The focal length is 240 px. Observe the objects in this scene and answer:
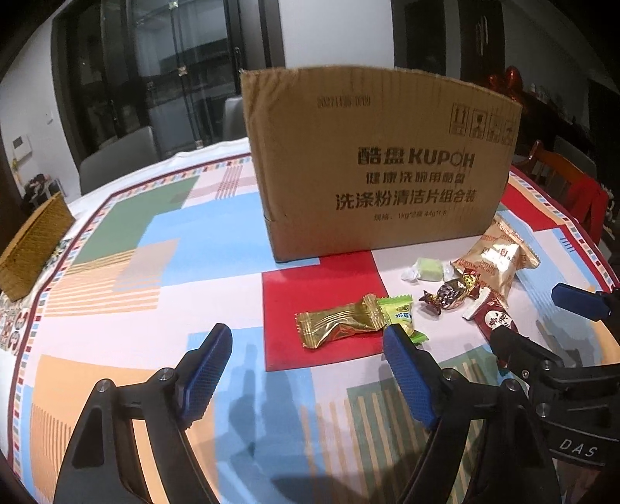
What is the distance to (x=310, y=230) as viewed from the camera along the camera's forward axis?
18.1 cm

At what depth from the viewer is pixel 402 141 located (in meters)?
0.135

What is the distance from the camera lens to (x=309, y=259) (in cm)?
20.4

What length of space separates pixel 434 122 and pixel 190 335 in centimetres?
23.5

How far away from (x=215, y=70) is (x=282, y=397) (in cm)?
150.1

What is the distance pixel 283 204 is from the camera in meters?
0.162

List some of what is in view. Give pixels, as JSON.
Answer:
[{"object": "woven straw-coloured box", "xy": [32, 247]}]

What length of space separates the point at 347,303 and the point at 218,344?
104mm

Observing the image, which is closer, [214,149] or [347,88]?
[347,88]

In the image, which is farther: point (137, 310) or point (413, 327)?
point (137, 310)

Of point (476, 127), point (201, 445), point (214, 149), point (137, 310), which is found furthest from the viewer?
point (214, 149)

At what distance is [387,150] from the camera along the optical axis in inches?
5.50

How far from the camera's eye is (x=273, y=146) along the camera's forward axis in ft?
0.432

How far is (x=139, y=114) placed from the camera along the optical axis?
0.986 metres

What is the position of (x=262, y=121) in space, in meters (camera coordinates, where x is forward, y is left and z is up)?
(0.120, 0.026, 0.083)

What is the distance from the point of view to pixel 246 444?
10.7cm

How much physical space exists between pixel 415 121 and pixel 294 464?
222mm

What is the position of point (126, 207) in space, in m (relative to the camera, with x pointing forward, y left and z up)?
(0.353, 0.347, 0.108)
